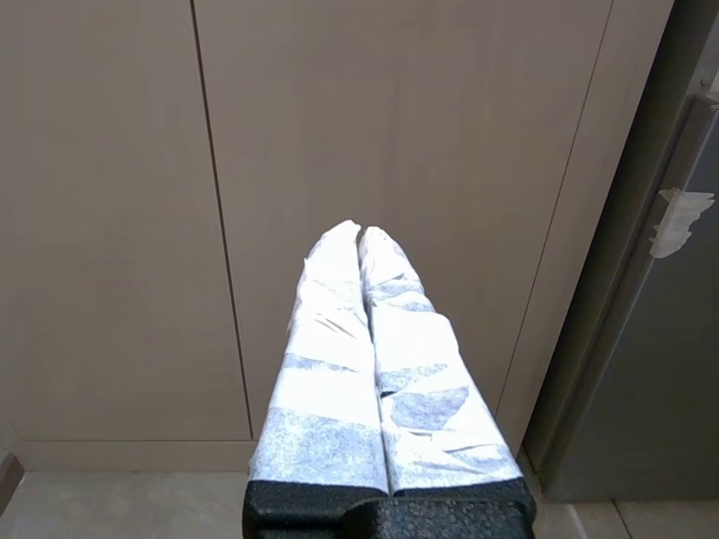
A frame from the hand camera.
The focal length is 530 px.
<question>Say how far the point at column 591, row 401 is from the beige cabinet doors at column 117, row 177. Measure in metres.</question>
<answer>The segment joining the point at column 591, row 401 and the beige cabinet doors at column 117, row 177 has a length of 1.000 metres.</answer>
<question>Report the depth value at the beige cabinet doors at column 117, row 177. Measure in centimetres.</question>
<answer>The beige cabinet doors at column 117, row 177 appears at a camera distance of 85.2 centimetres.</answer>
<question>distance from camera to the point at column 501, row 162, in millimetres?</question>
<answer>In this image, the depth of the point at column 501, row 162 is roughly 886 millimetres.</answer>
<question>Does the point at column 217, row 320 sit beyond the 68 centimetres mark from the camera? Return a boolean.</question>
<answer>true</answer>
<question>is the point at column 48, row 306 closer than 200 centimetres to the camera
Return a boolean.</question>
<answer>true</answer>
